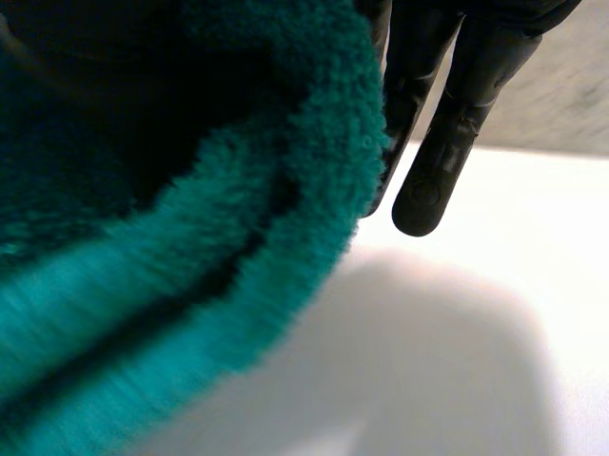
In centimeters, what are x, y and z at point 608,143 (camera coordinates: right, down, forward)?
(38.6, -10.2, 46.6)

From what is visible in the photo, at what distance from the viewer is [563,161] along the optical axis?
451mm

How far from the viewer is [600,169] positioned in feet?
1.326

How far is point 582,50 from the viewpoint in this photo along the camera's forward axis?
0.451 meters

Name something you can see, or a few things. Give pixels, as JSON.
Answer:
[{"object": "towel", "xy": [143, 284]}]

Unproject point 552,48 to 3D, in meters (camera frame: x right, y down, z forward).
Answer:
(0.315, -0.221, 0.465)

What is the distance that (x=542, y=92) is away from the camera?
485 mm

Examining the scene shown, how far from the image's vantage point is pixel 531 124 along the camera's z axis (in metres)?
0.503

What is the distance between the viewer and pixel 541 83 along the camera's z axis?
18.98 inches

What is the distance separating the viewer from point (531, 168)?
409 mm

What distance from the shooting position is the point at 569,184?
343 millimetres
